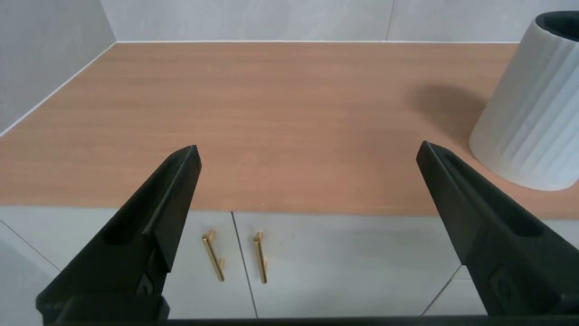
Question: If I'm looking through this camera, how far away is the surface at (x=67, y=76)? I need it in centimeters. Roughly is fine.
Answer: That's 66 centimeters.

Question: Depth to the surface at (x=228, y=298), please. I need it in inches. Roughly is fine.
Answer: Roughly 26 inches from the viewpoint.

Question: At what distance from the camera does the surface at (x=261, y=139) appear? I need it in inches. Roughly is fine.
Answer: Its depth is about 19 inches.

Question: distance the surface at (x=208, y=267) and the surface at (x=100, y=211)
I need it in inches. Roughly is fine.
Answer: Straight line: 9 inches.

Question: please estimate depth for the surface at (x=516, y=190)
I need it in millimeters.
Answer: The camera is 408 millimeters from the surface at (x=516, y=190).

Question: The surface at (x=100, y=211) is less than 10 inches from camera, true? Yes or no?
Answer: No

